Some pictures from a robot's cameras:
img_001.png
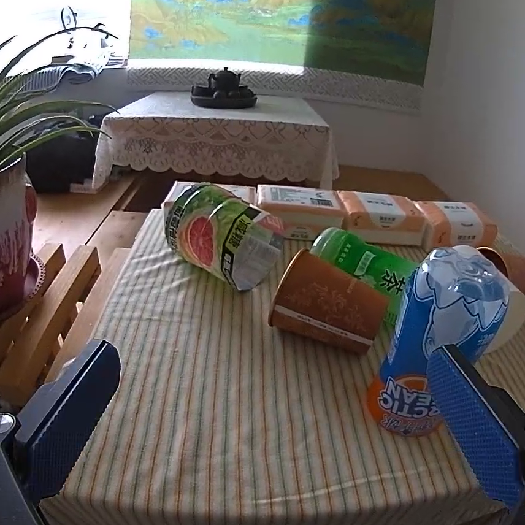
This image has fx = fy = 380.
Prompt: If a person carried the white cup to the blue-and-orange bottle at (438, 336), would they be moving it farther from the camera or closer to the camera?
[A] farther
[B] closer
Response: B

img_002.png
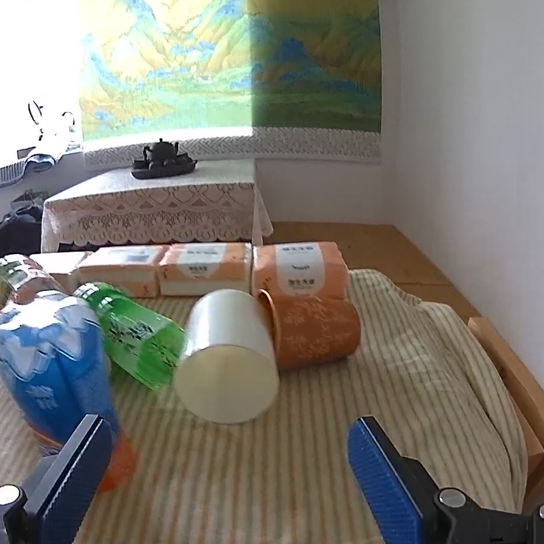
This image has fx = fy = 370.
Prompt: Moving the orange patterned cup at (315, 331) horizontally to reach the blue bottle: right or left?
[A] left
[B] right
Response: A

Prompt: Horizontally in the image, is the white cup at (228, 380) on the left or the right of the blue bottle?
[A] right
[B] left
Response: A

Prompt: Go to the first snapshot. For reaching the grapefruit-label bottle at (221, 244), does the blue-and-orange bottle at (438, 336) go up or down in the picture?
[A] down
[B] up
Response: B

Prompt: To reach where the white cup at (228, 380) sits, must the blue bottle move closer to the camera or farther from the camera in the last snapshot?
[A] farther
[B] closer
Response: A

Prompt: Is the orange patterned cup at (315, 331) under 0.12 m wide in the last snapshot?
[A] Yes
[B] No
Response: A

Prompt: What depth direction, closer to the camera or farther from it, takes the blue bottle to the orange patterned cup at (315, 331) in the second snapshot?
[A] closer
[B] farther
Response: B

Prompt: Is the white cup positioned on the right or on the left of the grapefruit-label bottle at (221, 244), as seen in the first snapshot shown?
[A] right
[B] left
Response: A

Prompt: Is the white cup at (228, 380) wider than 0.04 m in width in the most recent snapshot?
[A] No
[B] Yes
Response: B

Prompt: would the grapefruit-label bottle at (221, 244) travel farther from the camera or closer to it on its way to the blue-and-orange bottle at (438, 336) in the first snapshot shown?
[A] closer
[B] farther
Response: A

